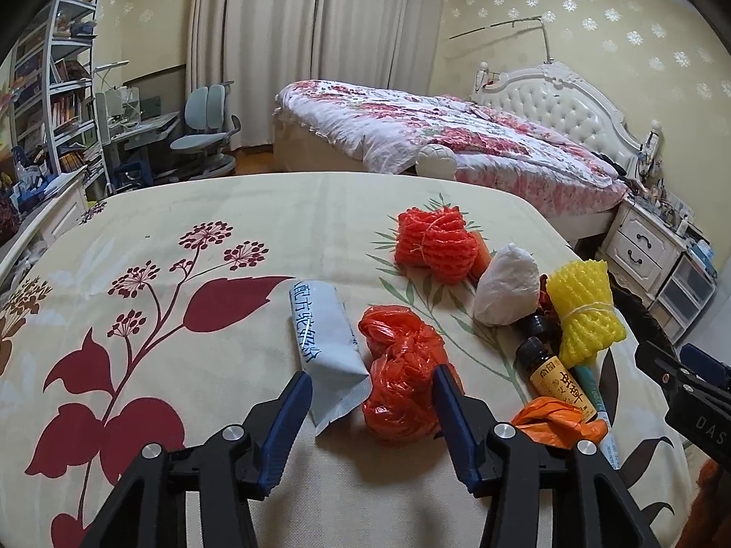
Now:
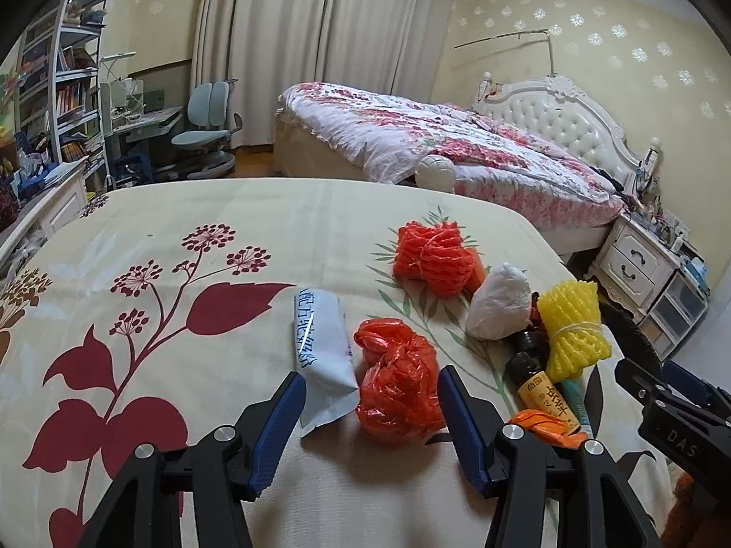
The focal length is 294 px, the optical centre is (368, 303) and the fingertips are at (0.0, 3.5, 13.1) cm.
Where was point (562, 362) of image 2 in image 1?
[575, 345]
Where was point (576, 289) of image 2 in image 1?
[586, 268]
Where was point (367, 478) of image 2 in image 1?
[375, 475]
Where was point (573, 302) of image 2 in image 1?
[583, 282]
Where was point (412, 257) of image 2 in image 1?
[414, 243]
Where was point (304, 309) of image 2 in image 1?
[301, 302]
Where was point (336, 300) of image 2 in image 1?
[334, 291]
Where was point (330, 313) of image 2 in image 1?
[329, 304]
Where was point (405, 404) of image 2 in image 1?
[414, 401]
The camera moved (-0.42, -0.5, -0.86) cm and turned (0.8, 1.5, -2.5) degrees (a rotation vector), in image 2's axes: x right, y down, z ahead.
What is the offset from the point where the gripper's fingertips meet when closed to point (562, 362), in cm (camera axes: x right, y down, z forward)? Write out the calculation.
Match in image 1: (575, 345)
Lens distortion: too large to triangulate
Estimated depth: about 15.5 cm
Right of the camera: about 12.4 cm
Down from the camera: about 3.8 cm
Offset = (right, down, depth) - fingertips = (12.4, 3.8, 15.5) - (0.0, 3.5, 13.1) = (12.4, 0.3, 2.4) cm
Between the fingers? no
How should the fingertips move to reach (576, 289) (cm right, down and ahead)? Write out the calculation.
Match in image 1: (586, 268)
Lens distortion: too large to triangulate
Estimated depth: about 16.5 cm
Right of the camera: about 14.3 cm
Down from the camera: about -1.0 cm
Offset = (right, down, depth) - fingertips = (14.3, -1.0, 16.5) - (0.0, 3.5, 13.1) = (14.3, -4.5, 3.4) cm
Between the fingers? no
